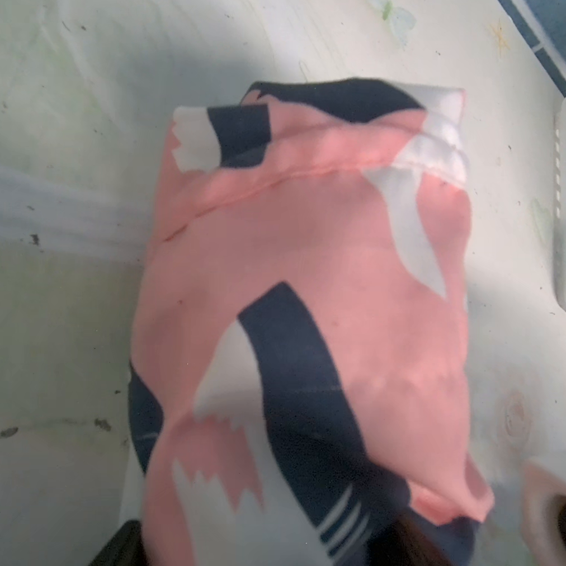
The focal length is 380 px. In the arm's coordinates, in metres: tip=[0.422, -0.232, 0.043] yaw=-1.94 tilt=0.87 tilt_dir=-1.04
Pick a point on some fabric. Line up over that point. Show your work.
Fabric: pixel (289, 215)
Where the gripper would land: (217, 488)
Error right in the picture ≈ -0.016 m (measured in the arm's xy plane; from this camera angle, the point appears right of the landing spot)
Error up in the picture ≈ 0.061 m
Picture right, in the arm's axes = (cos(yaw), sin(yaw)) = (cos(-1.94), sin(-1.94)) = (-0.361, -0.933)
Picture up, in the arm's axes = (-sin(yaw), cos(yaw)) = (0.933, -0.361)
Move = error right · picture right + error up · picture up = -0.016 · (-0.361, -0.933) + 0.061 · (0.933, -0.361) = (0.063, -0.007) m
Target = tip + move = (0.422, -0.232) + (0.063, -0.007) = (0.485, -0.239) m
Distance to move = √(0.063² + (-0.007)²) = 0.063 m
Already lined up (within 0.02 m)? 0.063 ≥ 0.02, so no
